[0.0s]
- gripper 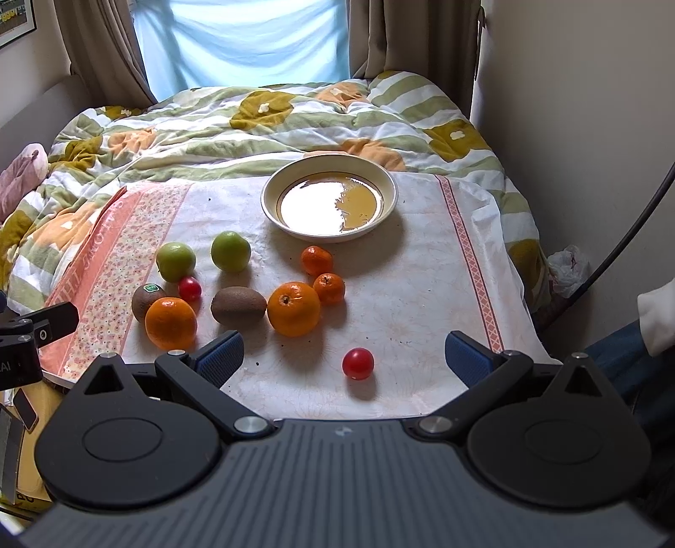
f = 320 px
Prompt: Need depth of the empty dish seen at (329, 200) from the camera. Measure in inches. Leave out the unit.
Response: 18.9

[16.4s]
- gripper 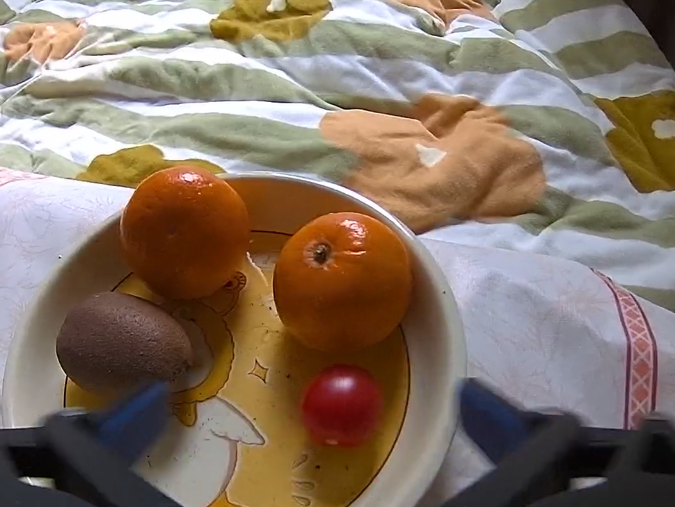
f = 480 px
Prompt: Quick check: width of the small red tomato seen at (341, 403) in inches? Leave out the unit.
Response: 1.2

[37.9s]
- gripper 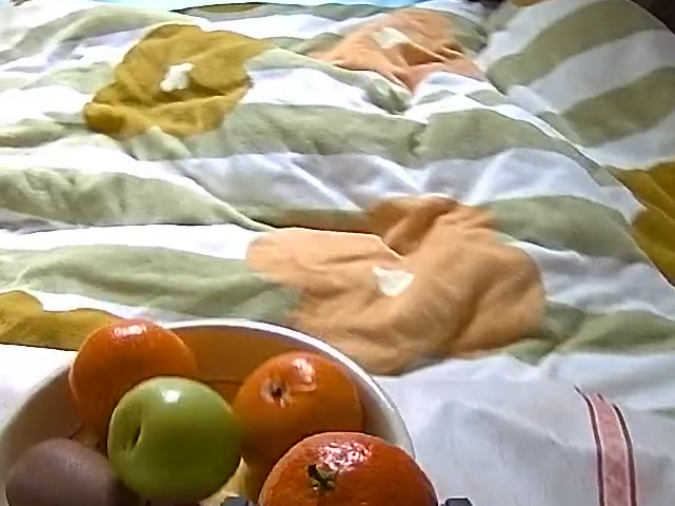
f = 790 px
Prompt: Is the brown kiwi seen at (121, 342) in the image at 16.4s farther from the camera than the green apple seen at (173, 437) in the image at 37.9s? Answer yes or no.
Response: no

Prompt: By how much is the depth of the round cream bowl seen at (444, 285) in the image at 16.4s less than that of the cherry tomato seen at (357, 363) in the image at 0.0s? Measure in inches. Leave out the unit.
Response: 4.1

